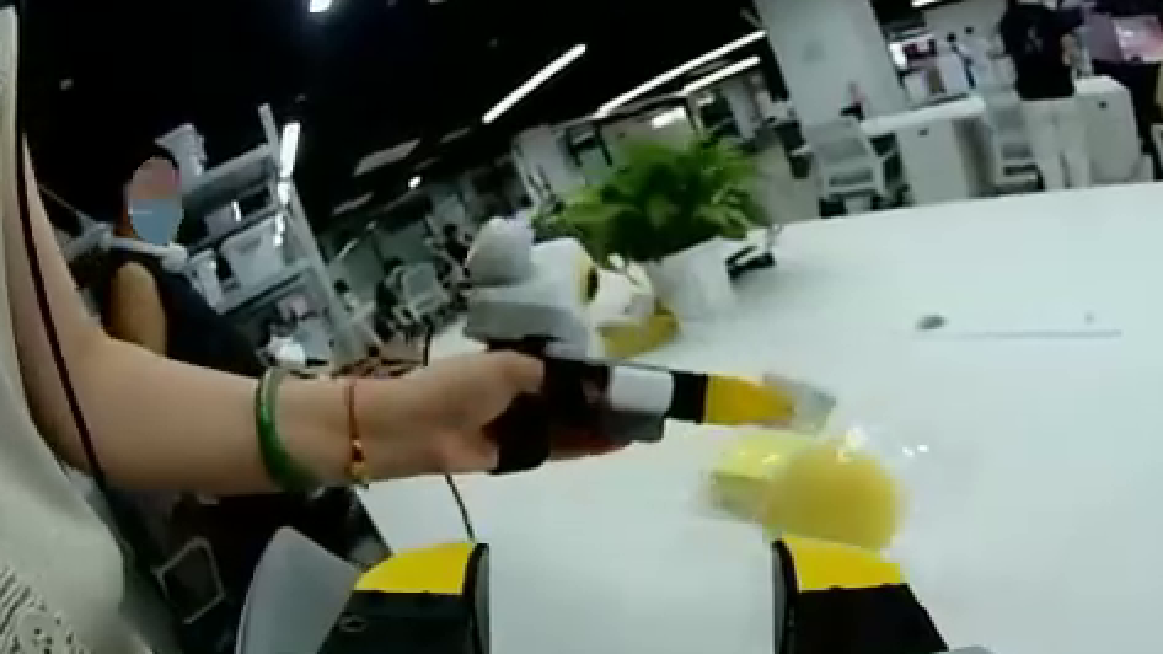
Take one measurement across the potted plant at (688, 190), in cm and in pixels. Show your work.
True size ≈ 25.9 cm
Edge pixels: (639, 261), (722, 142)
Size in the image = √((722 - 639)² + (261 - 142)²) = 145 px
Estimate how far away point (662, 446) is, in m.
0.58
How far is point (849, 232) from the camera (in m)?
1.08
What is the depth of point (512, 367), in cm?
26.8
